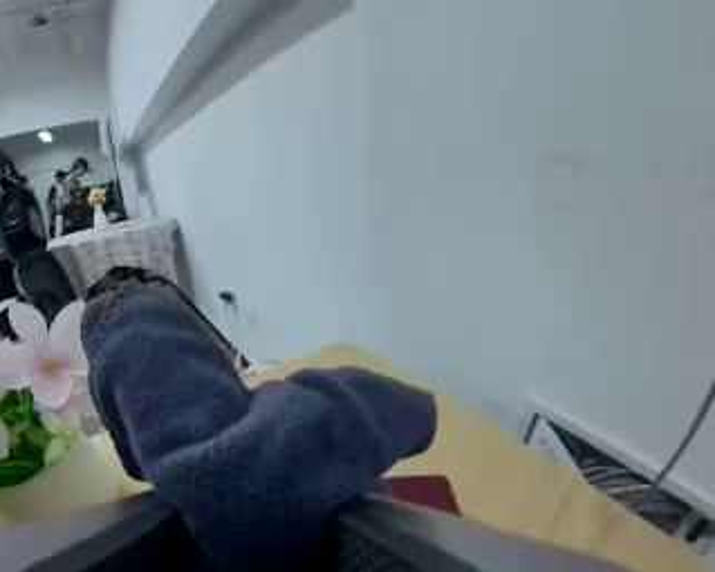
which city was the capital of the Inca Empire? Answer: Cusco
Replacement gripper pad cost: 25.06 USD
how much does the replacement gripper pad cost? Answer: The replacement gripper pad costs 25.06 USD.
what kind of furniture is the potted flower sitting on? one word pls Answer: Table
How far is the cloth at 252,445 from where the picture was taken? I need it in centimeters. Return JSON. Answer: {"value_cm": 7.5}
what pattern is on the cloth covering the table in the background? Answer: It has a checked pattern.
Please determine how far apart the cloth at 252,445 and the spot at pixel 93,52 are. I need it in centimeters. Return JSON. Answer: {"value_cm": 511.7}
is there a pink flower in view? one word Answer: Yes
